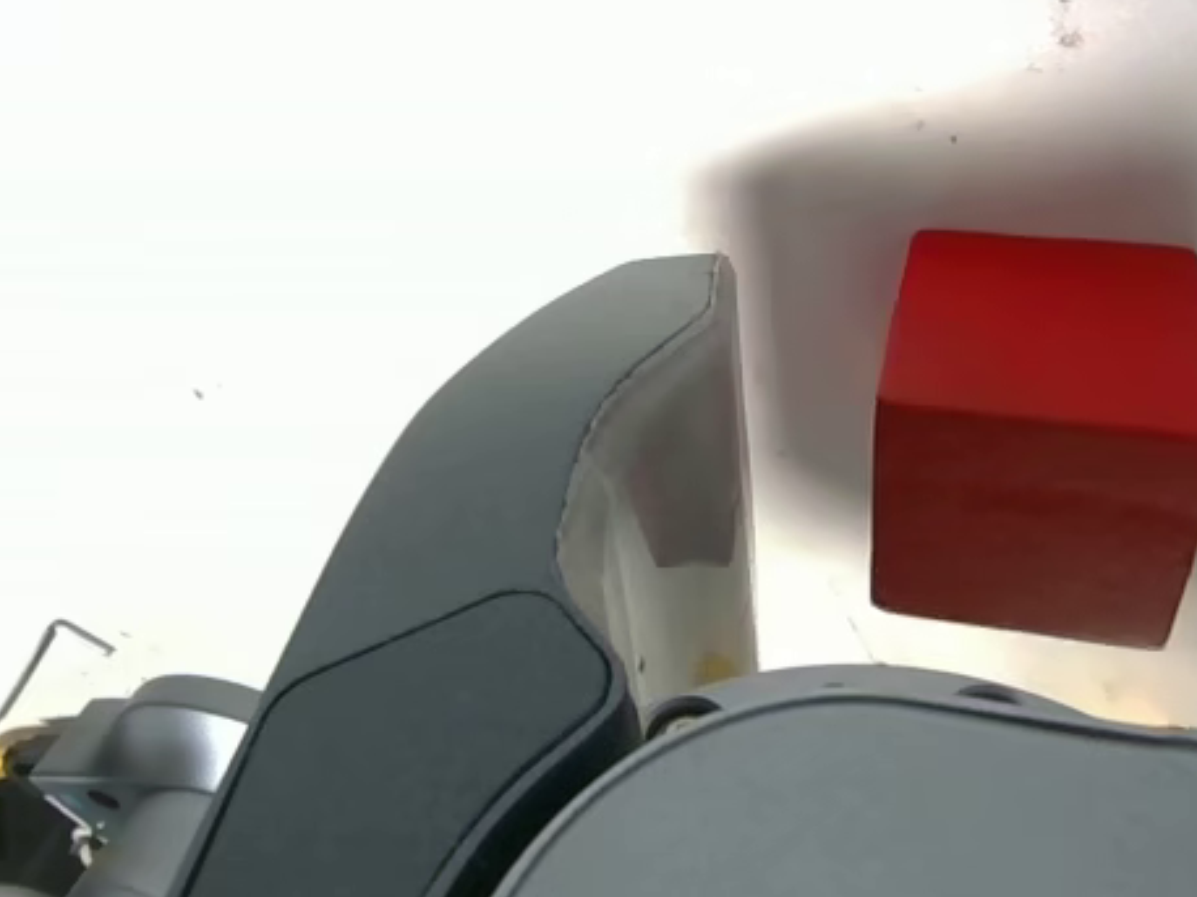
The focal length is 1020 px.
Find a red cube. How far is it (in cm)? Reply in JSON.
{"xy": [1051, 417], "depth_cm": 11.8}
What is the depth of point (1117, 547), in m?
0.126
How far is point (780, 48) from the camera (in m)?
0.140
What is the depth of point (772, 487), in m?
0.195
